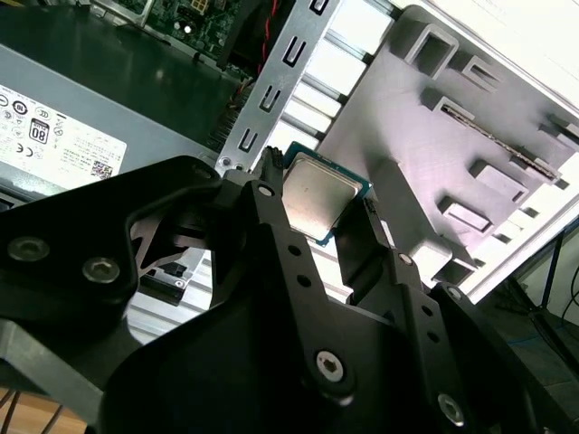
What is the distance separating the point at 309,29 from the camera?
5.55 inches

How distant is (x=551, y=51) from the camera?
0.971ft

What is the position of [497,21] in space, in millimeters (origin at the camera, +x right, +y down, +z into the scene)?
(167, -155, 284)

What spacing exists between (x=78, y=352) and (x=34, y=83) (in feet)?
0.531

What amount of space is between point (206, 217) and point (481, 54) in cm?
29.6

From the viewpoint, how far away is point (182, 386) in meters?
0.057

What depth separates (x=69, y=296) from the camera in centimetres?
6.1

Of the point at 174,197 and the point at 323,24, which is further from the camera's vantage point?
the point at 323,24

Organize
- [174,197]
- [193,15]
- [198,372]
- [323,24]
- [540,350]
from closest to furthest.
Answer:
[198,372] < [174,197] < [323,24] < [193,15] < [540,350]

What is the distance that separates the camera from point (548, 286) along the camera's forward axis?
1.164 m

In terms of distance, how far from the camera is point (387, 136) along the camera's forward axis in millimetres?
336

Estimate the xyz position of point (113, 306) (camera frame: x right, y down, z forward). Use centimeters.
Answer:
(-3.2, 1.7, 6.4)

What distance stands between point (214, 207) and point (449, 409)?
0.255ft

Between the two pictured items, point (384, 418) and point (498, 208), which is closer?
point (384, 418)

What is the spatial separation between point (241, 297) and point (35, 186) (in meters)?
0.179

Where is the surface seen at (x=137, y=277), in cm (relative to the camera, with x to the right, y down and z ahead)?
(-3.0, 1.2, 7.1)

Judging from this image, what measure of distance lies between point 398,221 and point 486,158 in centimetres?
14.3

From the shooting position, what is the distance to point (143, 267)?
0.109 meters

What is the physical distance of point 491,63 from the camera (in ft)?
0.982

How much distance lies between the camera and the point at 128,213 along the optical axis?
84mm

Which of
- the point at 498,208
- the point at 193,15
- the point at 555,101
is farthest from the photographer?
the point at 498,208
